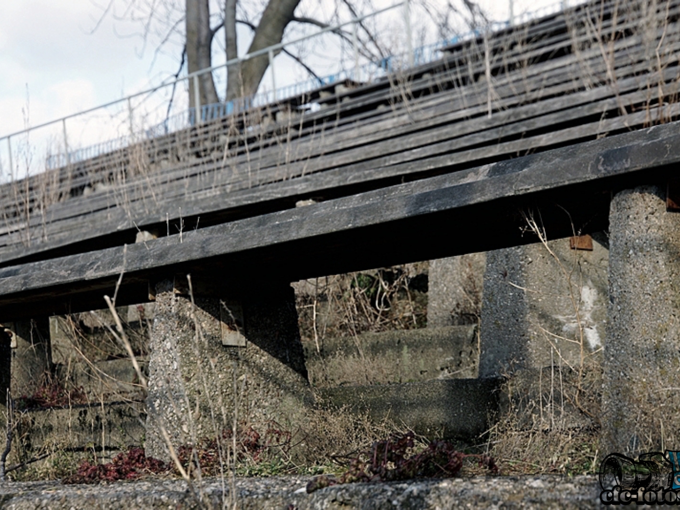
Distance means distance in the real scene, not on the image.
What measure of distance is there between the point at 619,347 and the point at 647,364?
0.13 meters

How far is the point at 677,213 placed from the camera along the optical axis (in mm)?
3023

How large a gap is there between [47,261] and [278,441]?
5.16ft

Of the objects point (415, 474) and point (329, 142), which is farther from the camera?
point (329, 142)

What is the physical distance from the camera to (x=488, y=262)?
585cm

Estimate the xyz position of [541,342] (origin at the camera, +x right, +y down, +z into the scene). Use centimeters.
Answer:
(132, 57, 549)

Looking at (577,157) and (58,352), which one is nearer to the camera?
(577,157)

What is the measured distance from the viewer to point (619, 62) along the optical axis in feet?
24.2

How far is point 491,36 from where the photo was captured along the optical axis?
10.1 metres

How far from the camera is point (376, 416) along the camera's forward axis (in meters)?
4.82

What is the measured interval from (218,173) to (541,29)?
4.08 meters

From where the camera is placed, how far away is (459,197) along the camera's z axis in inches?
127

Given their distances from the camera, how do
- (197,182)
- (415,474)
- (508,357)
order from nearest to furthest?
(415,474) < (508,357) < (197,182)

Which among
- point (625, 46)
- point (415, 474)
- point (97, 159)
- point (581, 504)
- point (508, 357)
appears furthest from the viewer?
point (97, 159)

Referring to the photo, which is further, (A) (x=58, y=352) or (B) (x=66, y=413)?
(A) (x=58, y=352)

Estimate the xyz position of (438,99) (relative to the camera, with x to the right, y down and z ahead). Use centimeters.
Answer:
(104, -164, 887)

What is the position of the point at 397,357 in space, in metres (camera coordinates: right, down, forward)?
(0.42, 0.76, 6.18)

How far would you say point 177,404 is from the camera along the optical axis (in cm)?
404

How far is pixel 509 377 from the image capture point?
14.8ft

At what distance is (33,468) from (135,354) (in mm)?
2513

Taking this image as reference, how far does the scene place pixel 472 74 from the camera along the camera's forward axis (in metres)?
9.15

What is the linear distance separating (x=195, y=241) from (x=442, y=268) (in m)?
3.42

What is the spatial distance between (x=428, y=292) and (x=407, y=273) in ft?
0.92
